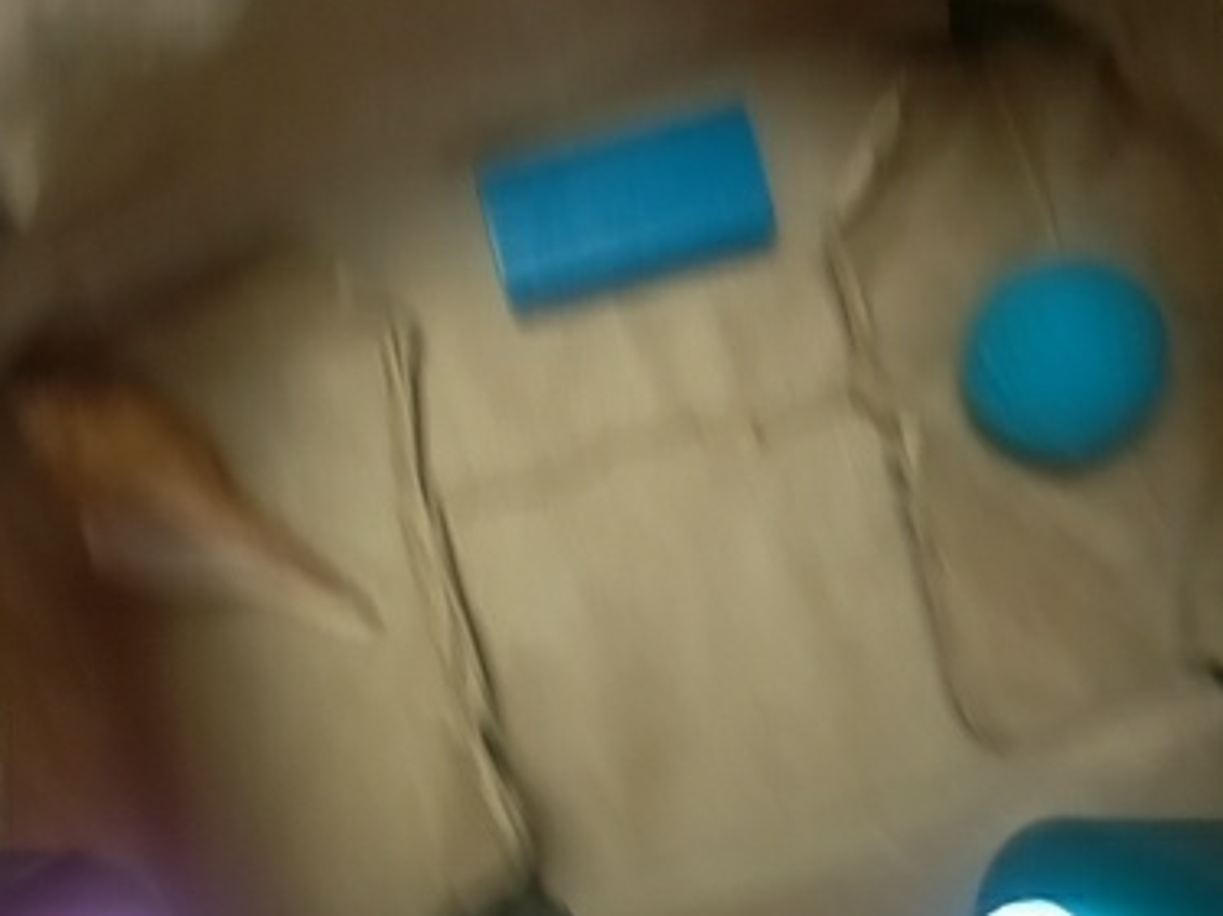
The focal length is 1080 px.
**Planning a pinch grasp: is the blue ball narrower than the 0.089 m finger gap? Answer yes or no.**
Yes

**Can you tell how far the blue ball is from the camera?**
0.213 m

